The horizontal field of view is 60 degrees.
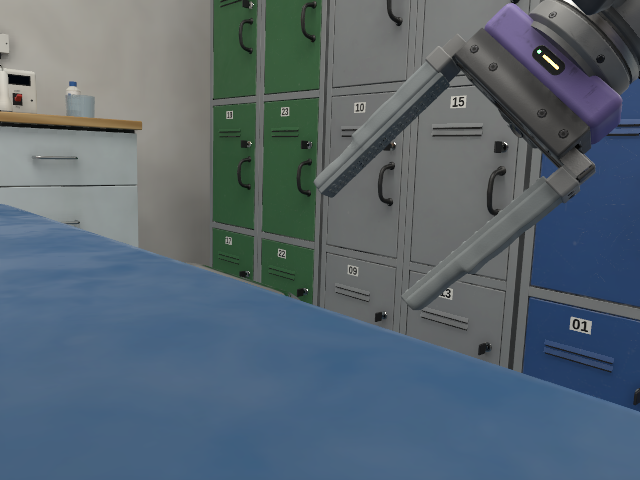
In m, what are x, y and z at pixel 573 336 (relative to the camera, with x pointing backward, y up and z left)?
(-1.080, -0.187, -0.492)

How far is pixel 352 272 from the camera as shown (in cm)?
151.3

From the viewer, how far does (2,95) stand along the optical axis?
1760 millimetres

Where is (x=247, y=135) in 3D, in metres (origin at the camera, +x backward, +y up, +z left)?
(-1.825, 0.343, 0.238)

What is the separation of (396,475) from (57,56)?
2.552 m

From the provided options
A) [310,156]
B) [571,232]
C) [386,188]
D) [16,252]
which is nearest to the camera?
[16,252]

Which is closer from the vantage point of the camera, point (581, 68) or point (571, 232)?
point (581, 68)

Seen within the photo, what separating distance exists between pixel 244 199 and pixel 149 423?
1.777m

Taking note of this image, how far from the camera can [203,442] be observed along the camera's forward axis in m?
0.105

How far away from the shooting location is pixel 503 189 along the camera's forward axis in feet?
3.823

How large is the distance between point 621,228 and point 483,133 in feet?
1.116

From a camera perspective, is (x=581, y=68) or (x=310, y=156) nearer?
(x=581, y=68)

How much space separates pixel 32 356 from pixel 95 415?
43 mm

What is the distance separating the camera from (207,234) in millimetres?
2854

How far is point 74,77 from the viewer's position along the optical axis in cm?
232.2

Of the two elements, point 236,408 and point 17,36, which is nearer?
point 236,408

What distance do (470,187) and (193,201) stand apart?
1.827 meters

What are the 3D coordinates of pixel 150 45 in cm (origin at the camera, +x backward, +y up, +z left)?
(-252.2, 88.1, 76.8)

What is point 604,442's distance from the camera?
0.362 ft

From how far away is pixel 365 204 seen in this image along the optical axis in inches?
57.46

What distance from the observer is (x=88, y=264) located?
10.34 inches

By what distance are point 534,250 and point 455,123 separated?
330 millimetres

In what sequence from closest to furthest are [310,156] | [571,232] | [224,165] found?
[571,232] → [310,156] → [224,165]
